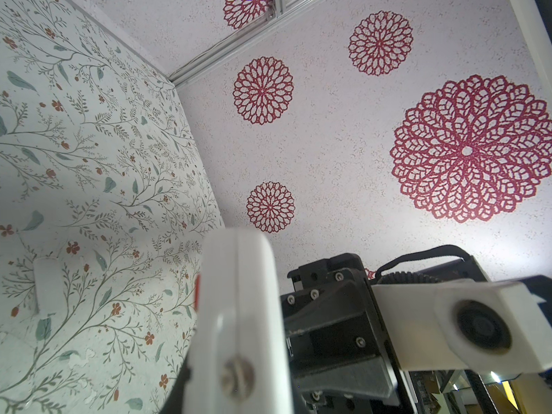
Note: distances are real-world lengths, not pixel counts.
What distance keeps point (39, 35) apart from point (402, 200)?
36.14 inches

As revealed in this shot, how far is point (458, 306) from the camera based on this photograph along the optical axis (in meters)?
0.139

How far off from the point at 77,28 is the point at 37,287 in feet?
1.506

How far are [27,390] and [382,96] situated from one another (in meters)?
0.930

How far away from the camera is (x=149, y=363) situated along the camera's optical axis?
312 mm

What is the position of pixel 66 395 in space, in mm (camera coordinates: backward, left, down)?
(-203, 212, 180)

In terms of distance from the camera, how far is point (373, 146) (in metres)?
0.785

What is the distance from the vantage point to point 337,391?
14.0cm

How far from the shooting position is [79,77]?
34.7cm

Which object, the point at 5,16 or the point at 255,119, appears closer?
the point at 5,16

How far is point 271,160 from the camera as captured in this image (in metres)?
0.821

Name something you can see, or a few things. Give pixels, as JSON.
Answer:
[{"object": "remote control", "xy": [238, 304]}]

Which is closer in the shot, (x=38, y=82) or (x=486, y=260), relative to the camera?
(x=38, y=82)

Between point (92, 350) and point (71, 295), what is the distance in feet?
0.215

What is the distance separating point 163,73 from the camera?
757 mm

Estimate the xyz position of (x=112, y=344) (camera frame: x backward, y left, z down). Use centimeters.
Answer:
(-26.6, 20.9, 16.5)

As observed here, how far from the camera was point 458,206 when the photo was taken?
30.52 inches

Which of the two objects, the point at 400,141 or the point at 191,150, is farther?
the point at 400,141
